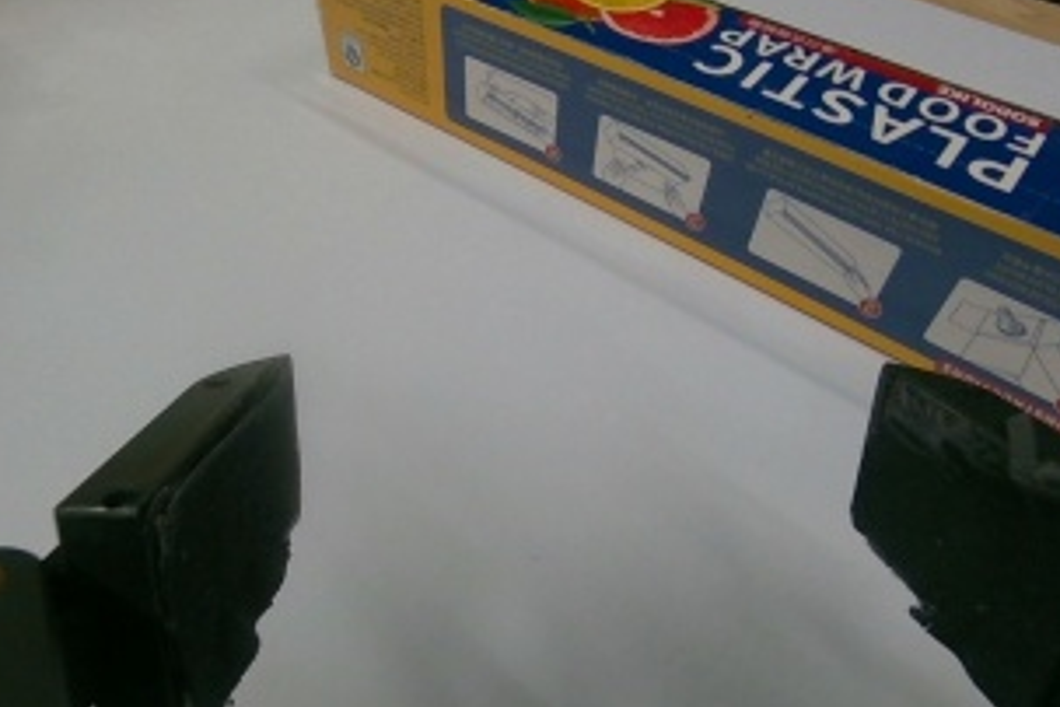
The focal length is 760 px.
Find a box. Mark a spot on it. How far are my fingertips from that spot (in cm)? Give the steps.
Where the fingertips would meet: at (562, 429), depth: about 11.2 cm
Box: at (995, 239), depth: about 17.1 cm
Ahead = object depth - fingertip depth = 17.1 - 11.2 = 5.9 cm
Right of the fingertips: about 10.3 cm
Down from the fingertips: about -3.8 cm
Straight-line distance = sqrt(ahead^2 + right^2 + down^2) = sqrt(5.9^2 + 10.3^2 + (-3.8)^2) = 12.5 cm
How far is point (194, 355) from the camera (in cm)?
20.6
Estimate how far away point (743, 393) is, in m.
0.200
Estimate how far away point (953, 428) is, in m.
0.080
